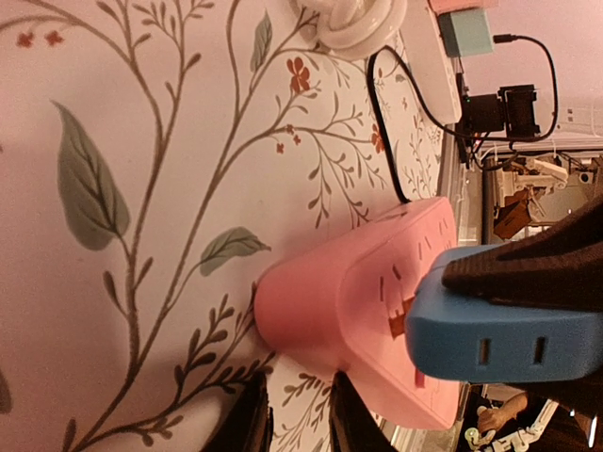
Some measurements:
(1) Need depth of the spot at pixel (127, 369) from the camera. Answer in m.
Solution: 0.061 m.
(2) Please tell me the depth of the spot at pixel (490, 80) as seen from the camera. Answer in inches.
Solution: 24.8 in.
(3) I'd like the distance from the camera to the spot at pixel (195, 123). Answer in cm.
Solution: 7.9 cm.
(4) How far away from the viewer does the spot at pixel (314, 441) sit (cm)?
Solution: 11.9 cm.
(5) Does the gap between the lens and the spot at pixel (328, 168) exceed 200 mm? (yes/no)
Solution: No.
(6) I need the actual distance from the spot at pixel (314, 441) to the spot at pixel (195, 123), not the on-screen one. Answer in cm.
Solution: 13.4 cm.
